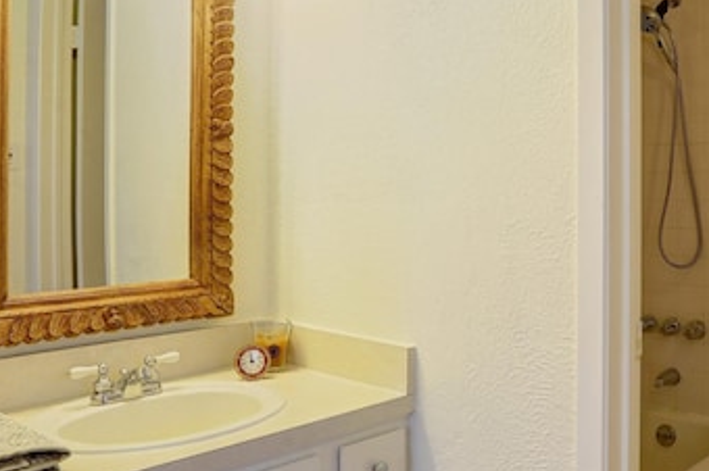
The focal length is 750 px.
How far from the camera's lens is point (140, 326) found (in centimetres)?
196

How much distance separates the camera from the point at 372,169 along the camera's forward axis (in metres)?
1.87

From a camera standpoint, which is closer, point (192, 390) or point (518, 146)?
point (518, 146)

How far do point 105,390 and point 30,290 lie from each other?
279mm

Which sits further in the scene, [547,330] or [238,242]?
[238,242]

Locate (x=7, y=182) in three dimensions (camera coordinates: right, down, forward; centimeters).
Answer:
(-75, -12, 177)

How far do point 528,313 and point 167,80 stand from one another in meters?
1.11

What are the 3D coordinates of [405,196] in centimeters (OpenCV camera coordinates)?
(12, -9, 179)

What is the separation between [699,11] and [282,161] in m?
1.96

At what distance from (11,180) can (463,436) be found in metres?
1.15

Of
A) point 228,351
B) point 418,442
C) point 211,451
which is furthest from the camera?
point 228,351

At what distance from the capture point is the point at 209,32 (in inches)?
80.1

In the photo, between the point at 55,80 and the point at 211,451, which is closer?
the point at 211,451

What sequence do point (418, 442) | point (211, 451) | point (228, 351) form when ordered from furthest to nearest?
point (228, 351) > point (418, 442) > point (211, 451)

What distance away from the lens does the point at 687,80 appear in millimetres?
3005

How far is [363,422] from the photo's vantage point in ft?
5.58

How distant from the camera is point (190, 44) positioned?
2.03 metres

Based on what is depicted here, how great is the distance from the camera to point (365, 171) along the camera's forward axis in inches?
74.4

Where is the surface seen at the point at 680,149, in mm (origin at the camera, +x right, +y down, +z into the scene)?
(1370, -361, 2999)

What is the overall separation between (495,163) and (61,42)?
1.05m

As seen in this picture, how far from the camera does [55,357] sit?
6.02 ft

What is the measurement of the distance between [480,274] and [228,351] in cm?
81

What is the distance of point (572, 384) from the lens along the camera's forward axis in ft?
4.75
